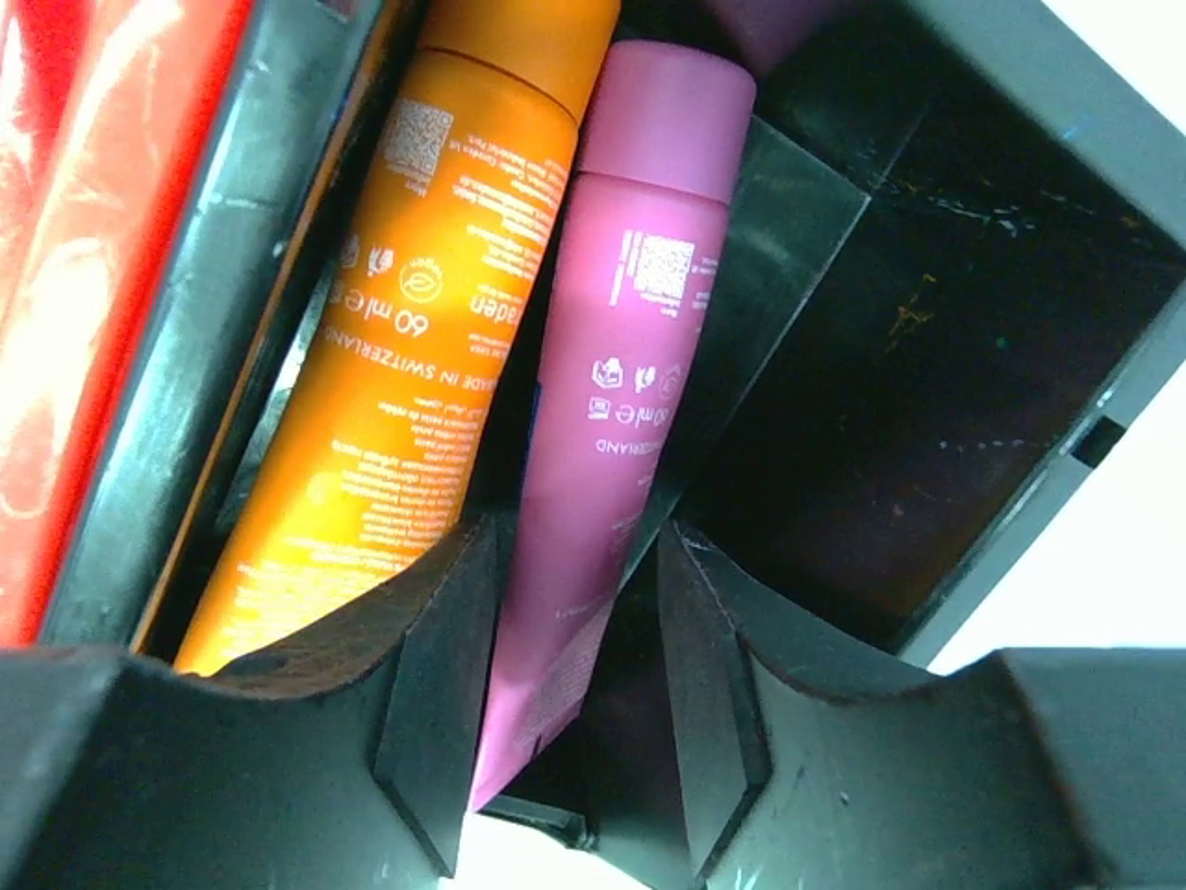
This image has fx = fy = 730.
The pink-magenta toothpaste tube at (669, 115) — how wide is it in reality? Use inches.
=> About 1.0 inches
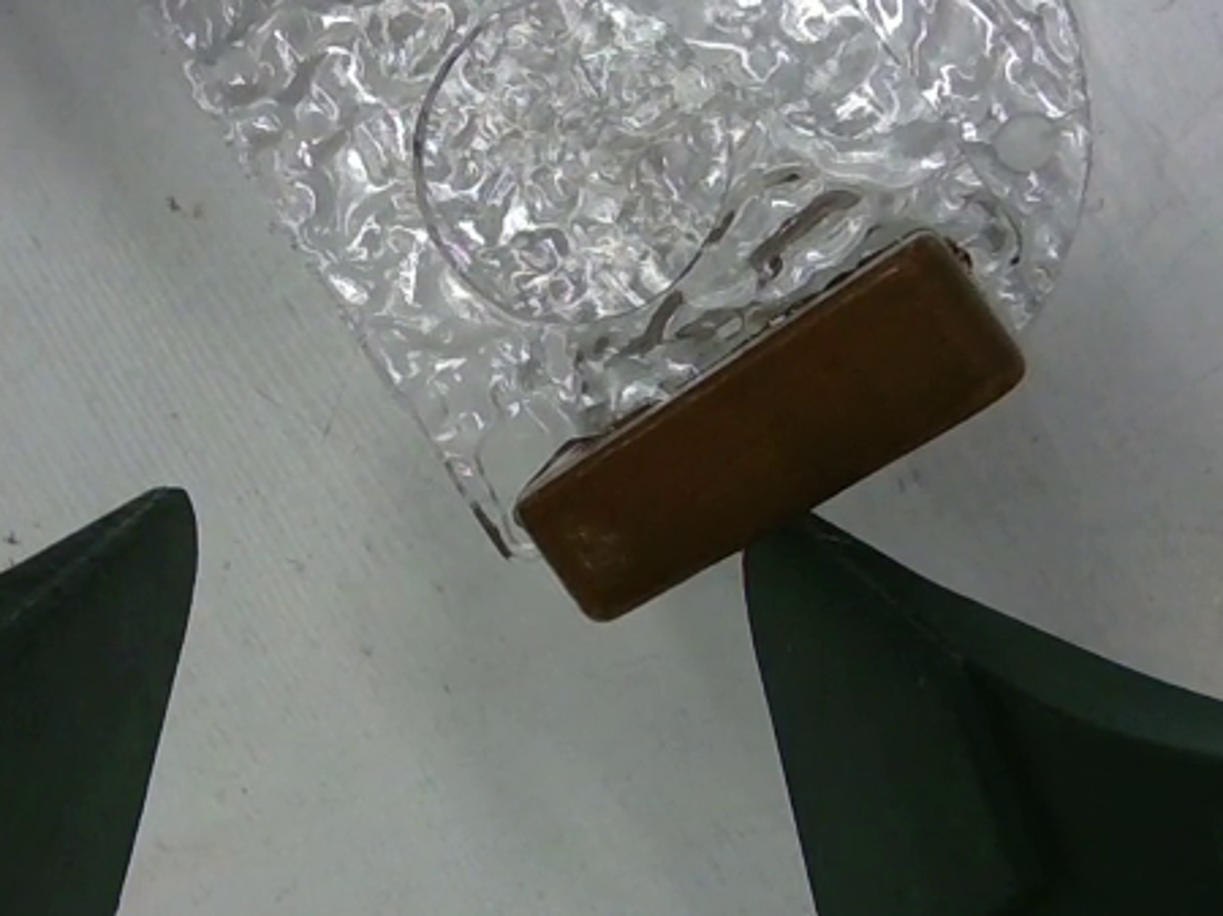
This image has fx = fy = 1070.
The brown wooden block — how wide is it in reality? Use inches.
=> About 0.7 inches
